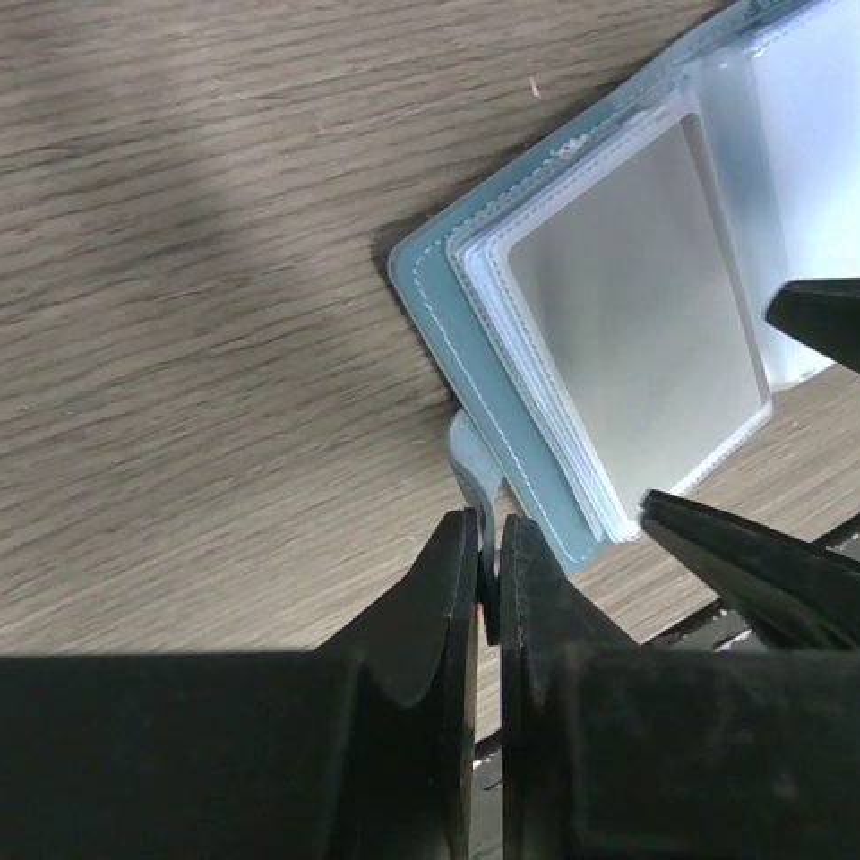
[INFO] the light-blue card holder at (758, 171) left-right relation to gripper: Right.
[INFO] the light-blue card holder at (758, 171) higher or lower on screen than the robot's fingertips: Higher.
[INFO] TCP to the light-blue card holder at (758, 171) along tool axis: 3 in.
